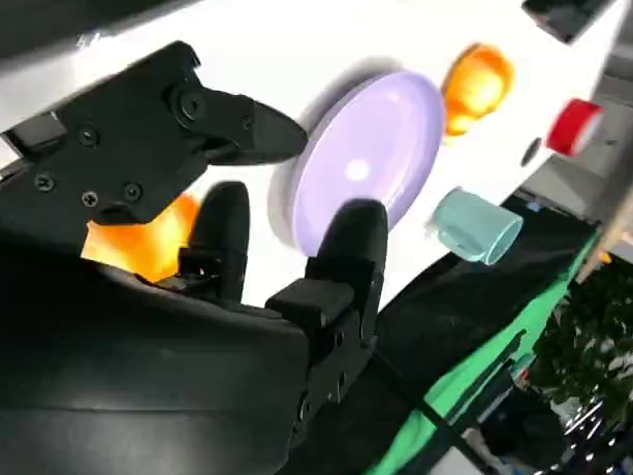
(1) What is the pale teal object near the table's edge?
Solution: A cup
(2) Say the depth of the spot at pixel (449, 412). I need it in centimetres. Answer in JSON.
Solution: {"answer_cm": 101.2}
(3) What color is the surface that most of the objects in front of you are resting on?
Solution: White
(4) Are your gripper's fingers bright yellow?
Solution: No, they're black
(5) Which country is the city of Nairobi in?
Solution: Kenya
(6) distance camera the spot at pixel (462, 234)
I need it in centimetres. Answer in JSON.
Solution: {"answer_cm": 54.0}
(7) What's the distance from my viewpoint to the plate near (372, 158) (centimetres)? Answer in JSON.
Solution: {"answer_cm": 38.8}
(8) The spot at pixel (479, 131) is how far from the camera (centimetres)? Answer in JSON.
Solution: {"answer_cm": 52.2}
